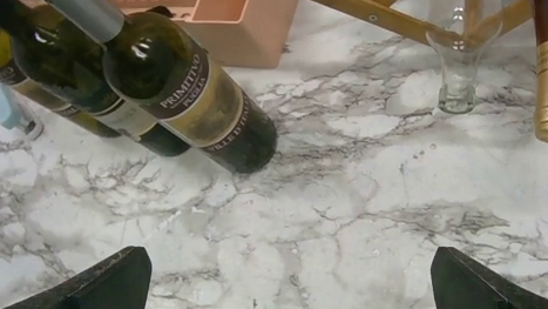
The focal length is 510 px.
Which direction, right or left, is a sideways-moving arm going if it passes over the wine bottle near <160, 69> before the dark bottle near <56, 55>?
left

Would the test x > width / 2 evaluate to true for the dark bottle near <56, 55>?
no

